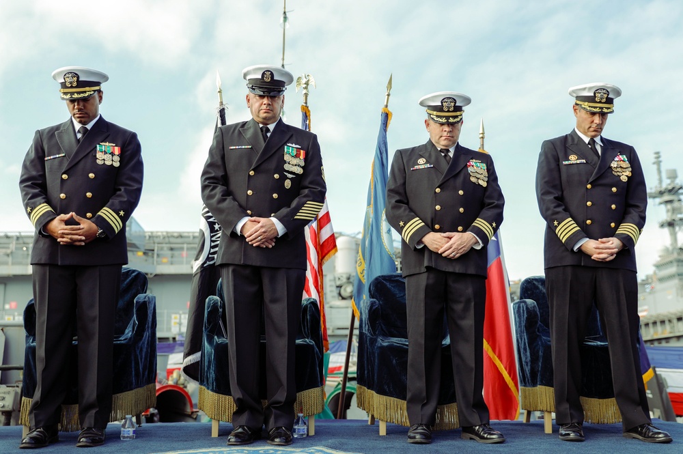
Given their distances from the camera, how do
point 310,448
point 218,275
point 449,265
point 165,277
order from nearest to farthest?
point 310,448 → point 449,265 → point 218,275 → point 165,277

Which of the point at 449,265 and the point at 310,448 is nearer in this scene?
the point at 310,448

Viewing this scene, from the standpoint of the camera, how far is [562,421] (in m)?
3.28

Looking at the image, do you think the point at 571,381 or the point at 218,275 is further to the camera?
the point at 218,275

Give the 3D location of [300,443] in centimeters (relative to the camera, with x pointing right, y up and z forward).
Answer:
(-20, -106, 303)

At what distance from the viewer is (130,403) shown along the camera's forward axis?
3424 mm

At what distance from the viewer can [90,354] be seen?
316 cm

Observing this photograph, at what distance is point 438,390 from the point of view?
3.33 metres

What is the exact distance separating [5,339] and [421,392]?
4157 mm

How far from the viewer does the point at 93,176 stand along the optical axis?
326cm

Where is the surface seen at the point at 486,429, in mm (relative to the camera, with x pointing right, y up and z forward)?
(742, -1034, 3156)

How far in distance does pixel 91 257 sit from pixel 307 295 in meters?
2.66

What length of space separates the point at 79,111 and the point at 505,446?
2797 millimetres

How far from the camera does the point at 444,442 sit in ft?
10.2

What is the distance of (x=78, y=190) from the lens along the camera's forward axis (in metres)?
3.23

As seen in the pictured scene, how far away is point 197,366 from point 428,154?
2501 millimetres

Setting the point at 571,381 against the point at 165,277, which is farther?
the point at 165,277

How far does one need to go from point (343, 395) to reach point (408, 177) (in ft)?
7.53

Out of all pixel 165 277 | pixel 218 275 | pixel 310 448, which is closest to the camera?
pixel 310 448

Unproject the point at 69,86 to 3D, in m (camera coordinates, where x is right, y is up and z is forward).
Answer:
(-1.45, 0.75, 3.28)

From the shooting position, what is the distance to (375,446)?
9.59 feet

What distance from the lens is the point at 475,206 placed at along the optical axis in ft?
11.5

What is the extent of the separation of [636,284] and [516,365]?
1871 millimetres
